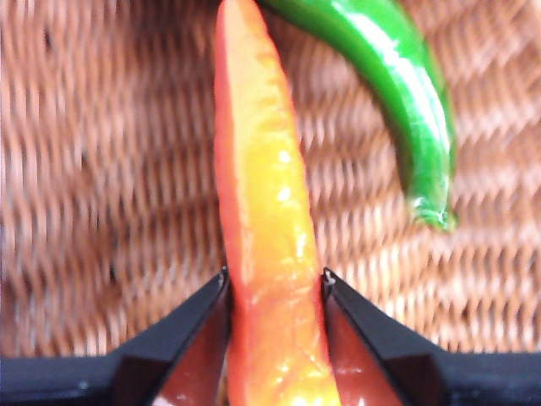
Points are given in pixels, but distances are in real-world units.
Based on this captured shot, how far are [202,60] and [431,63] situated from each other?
91mm

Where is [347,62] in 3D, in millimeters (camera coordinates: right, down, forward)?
(30, -59, 161)

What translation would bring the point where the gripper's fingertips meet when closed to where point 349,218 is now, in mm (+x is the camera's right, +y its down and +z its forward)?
(31, -20, 33)

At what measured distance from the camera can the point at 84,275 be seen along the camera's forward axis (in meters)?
0.152

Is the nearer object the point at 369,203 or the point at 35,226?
the point at 35,226

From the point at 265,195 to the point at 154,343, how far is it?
0.173 ft

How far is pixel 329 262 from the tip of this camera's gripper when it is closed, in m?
0.039

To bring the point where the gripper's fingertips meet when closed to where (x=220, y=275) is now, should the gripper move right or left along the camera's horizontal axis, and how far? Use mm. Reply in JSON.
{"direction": "left", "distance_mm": 18}

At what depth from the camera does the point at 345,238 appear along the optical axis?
0.543ft

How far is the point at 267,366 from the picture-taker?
0.109m

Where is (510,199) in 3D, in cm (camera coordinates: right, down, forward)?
(9.3, -0.2, 15.3)

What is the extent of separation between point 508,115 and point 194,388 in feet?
0.478

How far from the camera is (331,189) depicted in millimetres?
163

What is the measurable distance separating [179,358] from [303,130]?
105 millimetres

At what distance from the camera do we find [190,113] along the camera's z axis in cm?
15.6

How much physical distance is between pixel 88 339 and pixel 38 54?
4.36 inches

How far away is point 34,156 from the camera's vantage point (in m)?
0.141

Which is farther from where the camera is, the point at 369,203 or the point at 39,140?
the point at 369,203

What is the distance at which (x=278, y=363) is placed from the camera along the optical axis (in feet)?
0.359

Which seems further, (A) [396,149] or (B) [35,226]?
(A) [396,149]

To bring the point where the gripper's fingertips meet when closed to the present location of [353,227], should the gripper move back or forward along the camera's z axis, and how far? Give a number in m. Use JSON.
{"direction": "forward", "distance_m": 0.033}

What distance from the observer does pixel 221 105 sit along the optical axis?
0.125 meters

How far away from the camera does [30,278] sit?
14.7 cm

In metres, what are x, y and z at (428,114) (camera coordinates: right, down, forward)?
(0.061, -0.036, 0.155)
